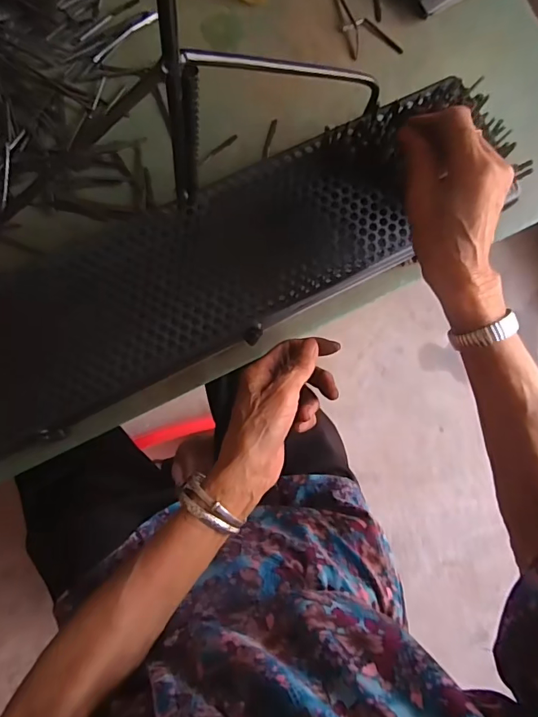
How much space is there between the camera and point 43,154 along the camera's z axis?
1.544 feet

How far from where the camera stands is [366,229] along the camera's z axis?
1.439 feet

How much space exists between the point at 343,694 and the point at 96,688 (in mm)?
173

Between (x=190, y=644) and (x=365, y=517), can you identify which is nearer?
(x=190, y=644)

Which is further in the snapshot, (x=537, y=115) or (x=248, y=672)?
(x=537, y=115)

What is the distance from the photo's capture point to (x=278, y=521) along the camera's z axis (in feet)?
1.547

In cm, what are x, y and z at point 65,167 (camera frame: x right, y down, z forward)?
(-22.7, -21.1, 47.8)

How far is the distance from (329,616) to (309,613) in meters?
0.015

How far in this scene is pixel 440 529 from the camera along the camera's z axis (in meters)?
1.150

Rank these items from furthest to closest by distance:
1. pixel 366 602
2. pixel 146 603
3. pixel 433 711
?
pixel 366 602
pixel 146 603
pixel 433 711

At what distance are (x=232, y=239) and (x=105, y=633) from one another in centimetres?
33.6

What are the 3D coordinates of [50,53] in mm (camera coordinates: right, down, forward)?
(-249, -347, 488)

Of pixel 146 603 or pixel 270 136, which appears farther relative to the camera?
pixel 270 136

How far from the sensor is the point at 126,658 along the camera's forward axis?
12.57 inches

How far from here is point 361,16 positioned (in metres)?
0.552

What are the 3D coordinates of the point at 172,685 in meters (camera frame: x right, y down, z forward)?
(-0.063, 0.210, 0.285)

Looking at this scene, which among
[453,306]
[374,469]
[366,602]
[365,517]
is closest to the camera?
[453,306]

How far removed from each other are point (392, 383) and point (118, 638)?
97.6 cm

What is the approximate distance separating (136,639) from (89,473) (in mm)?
258

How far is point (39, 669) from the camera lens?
0.311 m

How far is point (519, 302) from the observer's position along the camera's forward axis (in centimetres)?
125.7

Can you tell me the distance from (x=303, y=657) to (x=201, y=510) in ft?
0.382

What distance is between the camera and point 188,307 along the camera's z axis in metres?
0.409
